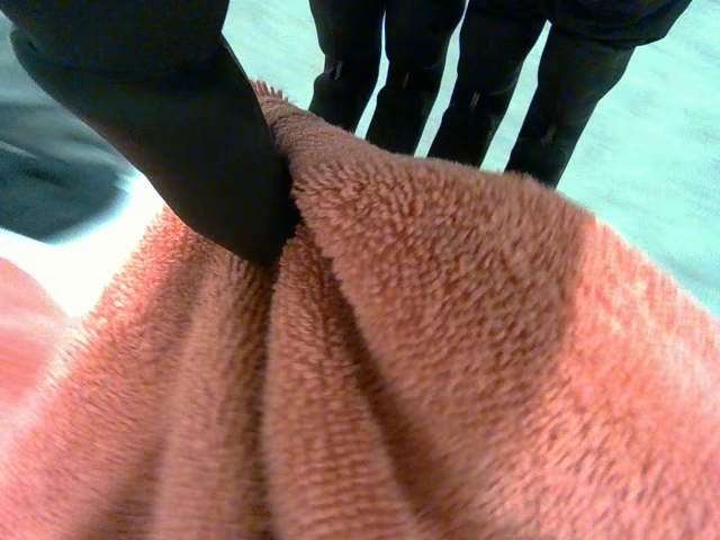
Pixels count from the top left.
**Question:** quick q: point x=704, y=158 under 70 centimetres from the cam?
**Answer:** yes

**Question:** What's the depth to point x=618, y=171? A rough figure will do. Don't use digits.
**Answer:** forty-six centimetres

**Question:** Give me the range from the camera to point x=702, y=185. A rough figure will do. Don't use digits.
**Answer:** forty-three centimetres

**Question:** Give the depth of point x=89, y=262 relative to the camera. A rough figure will do. Don't use digits.
**Answer:** thirty-three centimetres

**Question:** Give me the range from the camera to point x=78, y=272. A rough figure will do. Don't use digits.
**Answer:** thirty-one centimetres

**Question:** Which one is farther, camera-wise: point x=633, y=110 or point x=241, y=41?
**Answer:** point x=241, y=41

